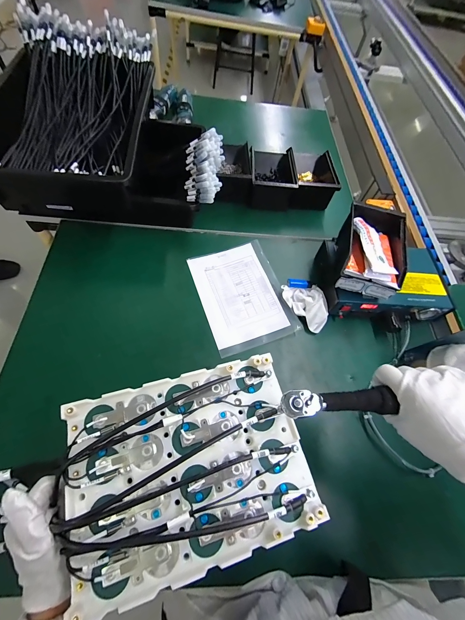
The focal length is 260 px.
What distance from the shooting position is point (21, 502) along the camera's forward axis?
0.777 feet

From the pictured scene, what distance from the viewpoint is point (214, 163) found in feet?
1.802

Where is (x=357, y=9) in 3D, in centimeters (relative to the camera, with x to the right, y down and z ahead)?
(81.6, -196.3, 172.1)

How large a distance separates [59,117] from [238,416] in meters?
0.740

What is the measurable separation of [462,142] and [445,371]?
3.689ft

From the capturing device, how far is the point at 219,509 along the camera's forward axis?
0.257 metres

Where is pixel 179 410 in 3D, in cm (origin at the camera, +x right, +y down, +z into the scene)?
(-5.9, 11.3, 29.6)

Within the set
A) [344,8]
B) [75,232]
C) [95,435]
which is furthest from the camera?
[344,8]

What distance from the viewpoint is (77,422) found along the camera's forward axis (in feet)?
0.930

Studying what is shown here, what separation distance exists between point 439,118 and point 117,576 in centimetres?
162.6

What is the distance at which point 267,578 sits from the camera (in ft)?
1.154

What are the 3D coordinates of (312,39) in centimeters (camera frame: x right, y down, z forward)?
(36.7, -123.7, 120.2)

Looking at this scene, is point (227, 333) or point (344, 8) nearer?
point (227, 333)

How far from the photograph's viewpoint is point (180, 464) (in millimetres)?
275

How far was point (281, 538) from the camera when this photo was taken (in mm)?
245

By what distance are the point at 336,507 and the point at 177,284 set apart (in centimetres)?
47.3

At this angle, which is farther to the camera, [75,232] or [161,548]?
[75,232]

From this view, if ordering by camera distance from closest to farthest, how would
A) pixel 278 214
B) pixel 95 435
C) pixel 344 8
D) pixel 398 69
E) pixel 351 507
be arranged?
pixel 95 435, pixel 351 507, pixel 278 214, pixel 398 69, pixel 344 8

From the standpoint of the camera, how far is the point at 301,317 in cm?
53.0

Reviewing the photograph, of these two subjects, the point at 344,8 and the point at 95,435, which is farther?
the point at 344,8

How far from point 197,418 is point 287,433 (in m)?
0.103

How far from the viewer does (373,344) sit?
525 millimetres

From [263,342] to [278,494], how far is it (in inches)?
10.63
